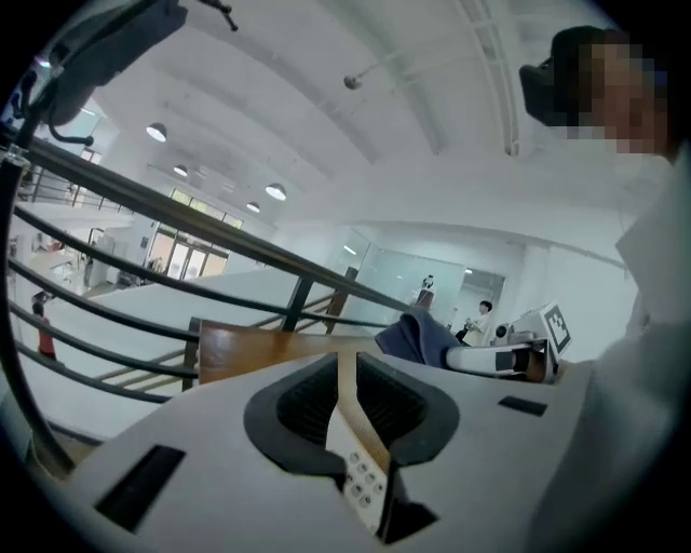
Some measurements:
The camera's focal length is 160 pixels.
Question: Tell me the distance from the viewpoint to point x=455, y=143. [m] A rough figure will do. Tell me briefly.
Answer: Around 2.5 metres.

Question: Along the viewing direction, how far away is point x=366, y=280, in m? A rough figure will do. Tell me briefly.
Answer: That's 6.3 metres.

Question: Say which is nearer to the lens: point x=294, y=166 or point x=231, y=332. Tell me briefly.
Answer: Looks like point x=231, y=332.

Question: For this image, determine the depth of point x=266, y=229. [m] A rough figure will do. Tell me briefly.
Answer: I'd say 6.7 metres.

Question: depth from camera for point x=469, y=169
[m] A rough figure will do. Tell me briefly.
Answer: That's 2.4 metres.

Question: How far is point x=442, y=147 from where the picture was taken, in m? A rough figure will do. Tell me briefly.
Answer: Roughly 2.8 metres from the viewpoint.

